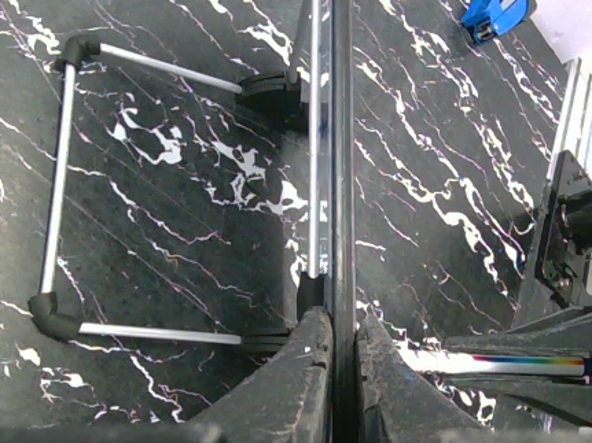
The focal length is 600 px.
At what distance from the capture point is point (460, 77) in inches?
22.54

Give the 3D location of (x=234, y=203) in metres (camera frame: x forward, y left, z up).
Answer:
(0.358, 0.035, 0.010)

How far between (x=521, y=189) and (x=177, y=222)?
15.32 inches

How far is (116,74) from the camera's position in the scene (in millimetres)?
335

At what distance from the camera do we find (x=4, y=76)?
0.298m

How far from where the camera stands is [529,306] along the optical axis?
526 millimetres

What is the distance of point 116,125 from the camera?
12.82 inches

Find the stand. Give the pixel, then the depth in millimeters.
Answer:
(61,180), 298 millimeters

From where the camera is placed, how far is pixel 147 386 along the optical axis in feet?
0.963

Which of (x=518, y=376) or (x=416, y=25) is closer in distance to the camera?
(x=518, y=376)

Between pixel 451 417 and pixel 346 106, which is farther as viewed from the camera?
pixel 346 106

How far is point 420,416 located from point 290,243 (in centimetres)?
30.0

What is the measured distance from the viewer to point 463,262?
48.7 centimetres

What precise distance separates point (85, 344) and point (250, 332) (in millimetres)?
90

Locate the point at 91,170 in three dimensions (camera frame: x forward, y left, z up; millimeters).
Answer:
(309, 101, 25)

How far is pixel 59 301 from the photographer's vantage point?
280mm

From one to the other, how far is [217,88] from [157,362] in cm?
17.2
